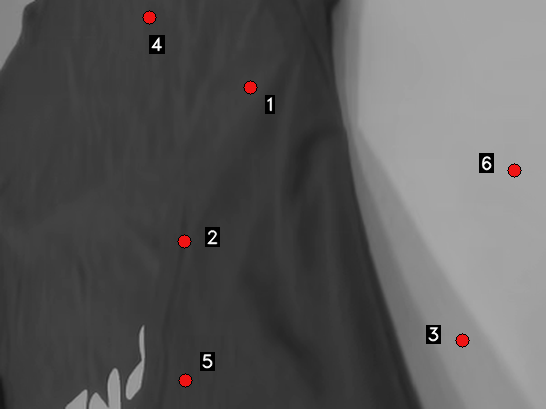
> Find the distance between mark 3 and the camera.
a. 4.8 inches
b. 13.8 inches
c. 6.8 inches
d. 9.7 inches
d. 9.7 inches
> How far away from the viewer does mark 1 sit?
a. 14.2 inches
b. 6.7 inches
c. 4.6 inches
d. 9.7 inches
a. 14.2 inches
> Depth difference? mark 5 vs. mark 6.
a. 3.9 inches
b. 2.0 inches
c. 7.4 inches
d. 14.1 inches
a. 3.9 inches
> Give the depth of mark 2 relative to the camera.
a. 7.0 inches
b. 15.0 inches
b. 15.0 inches
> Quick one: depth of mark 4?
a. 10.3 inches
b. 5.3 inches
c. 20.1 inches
c. 20.1 inches
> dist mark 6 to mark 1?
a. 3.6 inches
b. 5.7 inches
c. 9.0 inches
b. 5.7 inches
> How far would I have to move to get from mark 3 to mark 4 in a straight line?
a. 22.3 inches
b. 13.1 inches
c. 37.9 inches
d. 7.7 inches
b. 13.1 inches
